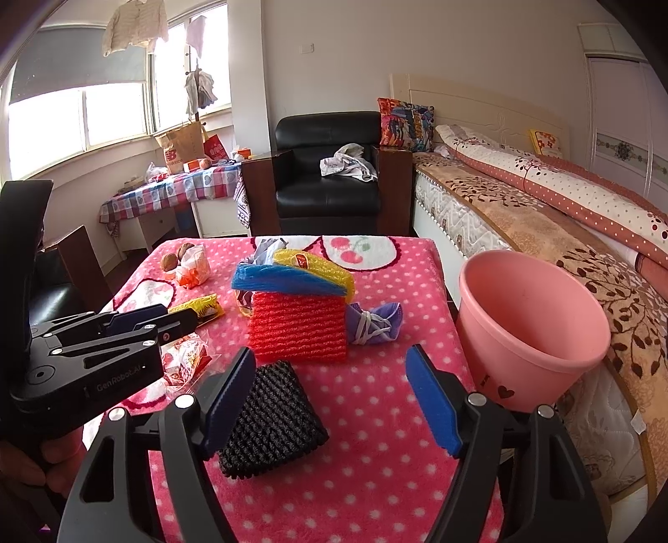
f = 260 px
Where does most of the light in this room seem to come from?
Most of the light is bright daylight coming through the windows on the left.
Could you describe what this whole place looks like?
This is a bedroom with a patterned bed on the right, a black armchair at the back and windows on the left with clothes hanging nearby. In front is a surface covered in a pink dotted cloth, holding bundled textured fabrics and small packages, with a pink bucket beside it. A black gripper reaches in from the bottom of the view.
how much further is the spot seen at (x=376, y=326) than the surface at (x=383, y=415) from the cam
5.8 cm.
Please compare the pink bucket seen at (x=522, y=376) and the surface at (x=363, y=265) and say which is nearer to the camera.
The pink bucket seen at (x=522, y=376).
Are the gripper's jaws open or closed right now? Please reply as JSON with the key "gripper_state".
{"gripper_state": "open"}
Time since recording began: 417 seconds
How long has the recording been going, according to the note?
The recording has been going for 417 seconds.
